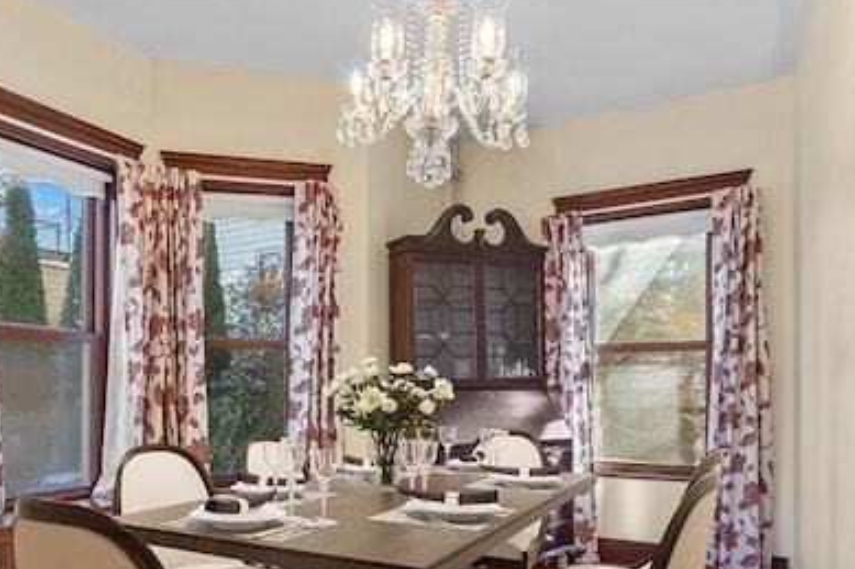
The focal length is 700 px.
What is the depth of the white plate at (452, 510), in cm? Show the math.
Edges: (400, 508), (504, 514)
True size ≈ 30.3 cm
Apparent size = √((504 - 400)² + (514 - 508)²) = 104 px
Distance = focal length × true size / apparent size = 700 × 30.3 / 104 = 203.9 cm
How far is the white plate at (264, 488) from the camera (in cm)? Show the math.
Edges: (229, 486), (307, 490)
True size ≈ 27.4 cm
Apparent size = √((307 - 229)² + (490 - 486)²) = 78 px
Distance = focal length × true size / apparent size = 700 × 27.4 / 78 = 245.9 cm
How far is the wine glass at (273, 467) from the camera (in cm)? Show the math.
Edges: (275, 440), (275, 487)
True size ≈ 14.2 cm
Apparent size = 487 - 440 = 47 px
Distance = focal length × true size / apparent size = 700 × 14.2 / 47 = 211.5 cm
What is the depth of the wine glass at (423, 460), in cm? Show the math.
Edges: (426, 438), (420, 489)
True size ≈ 17.8 cm
Apparent size = √((426 - 420)² + (489 - 438)²) = 51 px
Distance = focal length × true size / apparent size = 700 × 17.8 / 51 = 244.3 cm
